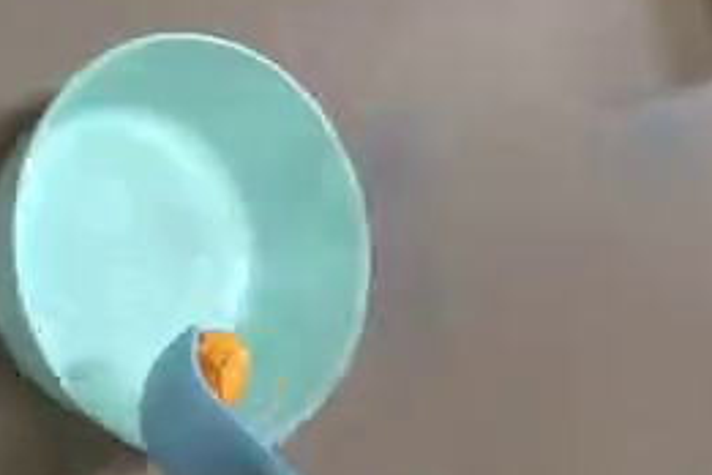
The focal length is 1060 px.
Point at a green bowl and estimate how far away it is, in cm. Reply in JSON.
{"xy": [181, 195], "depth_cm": 34.0}
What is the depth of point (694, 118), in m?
0.601
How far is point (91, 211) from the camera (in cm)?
31.7
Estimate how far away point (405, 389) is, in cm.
40.9
